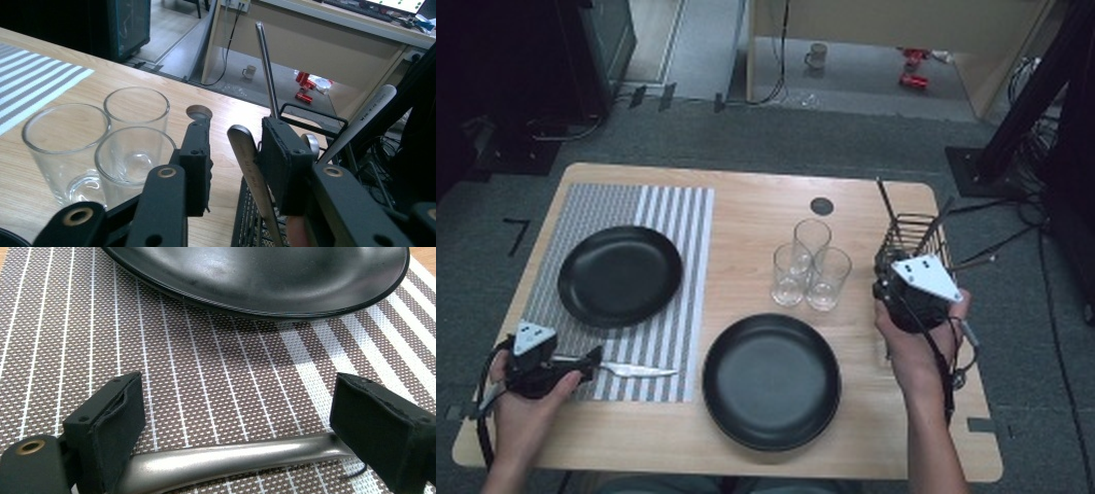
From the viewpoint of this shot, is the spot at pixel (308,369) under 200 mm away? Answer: Yes
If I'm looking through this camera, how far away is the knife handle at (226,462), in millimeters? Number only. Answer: 90
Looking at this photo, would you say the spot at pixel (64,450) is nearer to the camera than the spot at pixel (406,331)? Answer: Yes
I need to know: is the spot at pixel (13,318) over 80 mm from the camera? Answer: Yes
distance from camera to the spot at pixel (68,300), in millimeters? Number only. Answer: 132
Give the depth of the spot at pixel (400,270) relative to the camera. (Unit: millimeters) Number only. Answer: 135
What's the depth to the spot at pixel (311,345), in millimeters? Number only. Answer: 134
